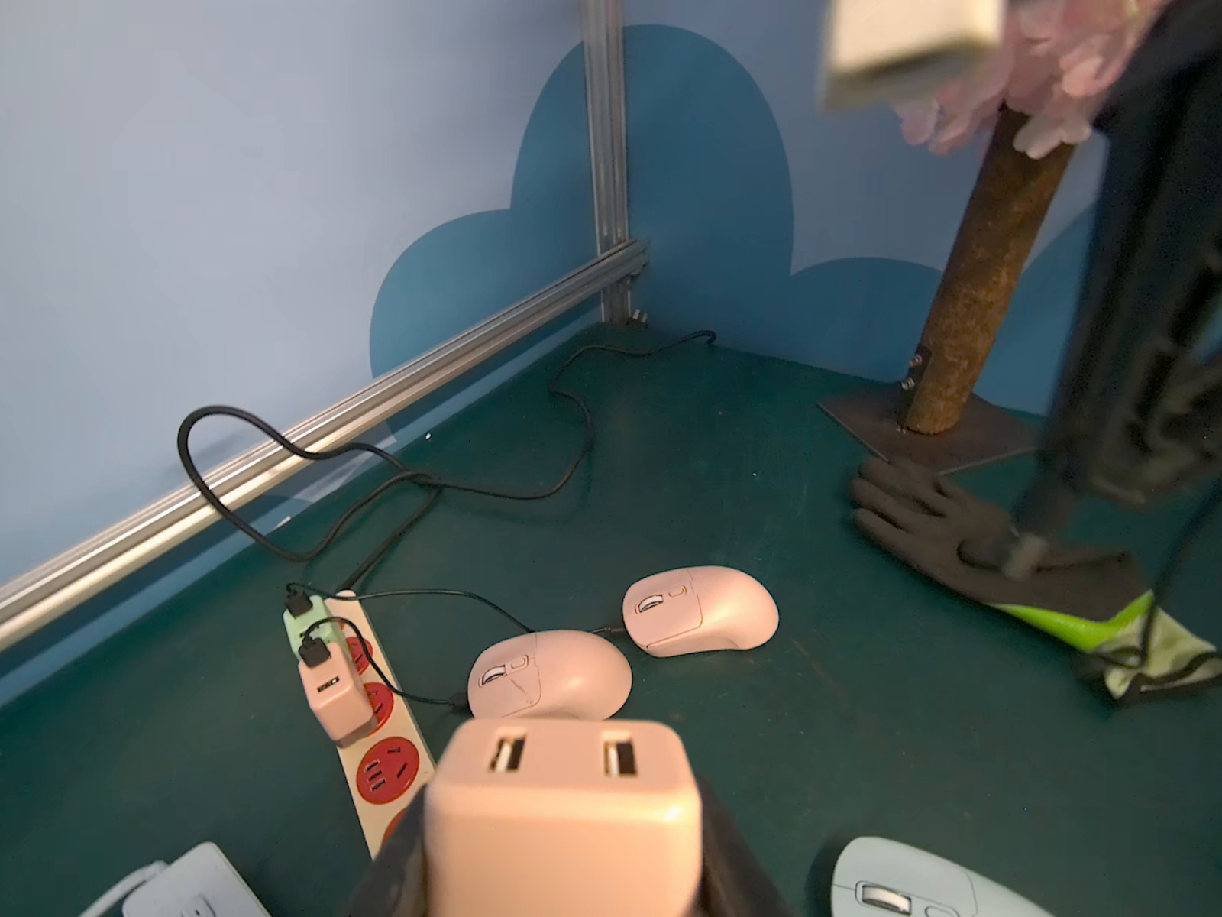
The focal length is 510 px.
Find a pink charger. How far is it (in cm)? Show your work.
Pixel: (560, 784)
Edge pixels: (424, 817), (701, 817)
Apparent span = 701 − 424 = 277 px
True span ≈ 3.9 cm
Depth = focal length × true span ÷ apparent span = 510 × 3.9 ÷ 277 = 7.2 cm
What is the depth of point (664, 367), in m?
0.636
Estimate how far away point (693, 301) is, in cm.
70.6
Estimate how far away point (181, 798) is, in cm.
32.6
